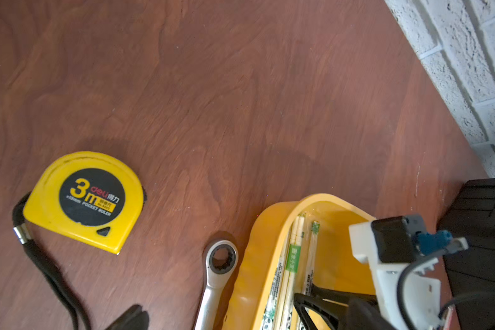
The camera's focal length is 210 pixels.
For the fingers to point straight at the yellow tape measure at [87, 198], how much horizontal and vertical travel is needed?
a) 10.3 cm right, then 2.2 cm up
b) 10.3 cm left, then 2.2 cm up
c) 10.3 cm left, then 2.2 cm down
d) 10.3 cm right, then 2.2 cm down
b) 10.3 cm left, then 2.2 cm up
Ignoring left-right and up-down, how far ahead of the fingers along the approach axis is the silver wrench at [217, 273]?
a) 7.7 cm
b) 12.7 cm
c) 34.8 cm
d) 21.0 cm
a) 7.7 cm
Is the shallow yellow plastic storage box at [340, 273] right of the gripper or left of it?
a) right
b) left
a) right
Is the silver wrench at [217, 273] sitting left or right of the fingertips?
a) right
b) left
b) left
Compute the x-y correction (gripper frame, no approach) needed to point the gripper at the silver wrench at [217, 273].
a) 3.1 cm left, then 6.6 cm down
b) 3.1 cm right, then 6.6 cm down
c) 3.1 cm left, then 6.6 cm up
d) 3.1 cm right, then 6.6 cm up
a) 3.1 cm left, then 6.6 cm down
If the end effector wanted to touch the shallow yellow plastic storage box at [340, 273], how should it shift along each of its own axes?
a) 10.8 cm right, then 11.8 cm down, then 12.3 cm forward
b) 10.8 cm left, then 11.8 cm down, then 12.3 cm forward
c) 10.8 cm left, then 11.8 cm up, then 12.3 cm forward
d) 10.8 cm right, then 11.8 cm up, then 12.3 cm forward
a) 10.8 cm right, then 11.8 cm down, then 12.3 cm forward
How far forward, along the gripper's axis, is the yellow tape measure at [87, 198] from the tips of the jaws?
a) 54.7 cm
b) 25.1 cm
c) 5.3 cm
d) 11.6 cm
c) 5.3 cm
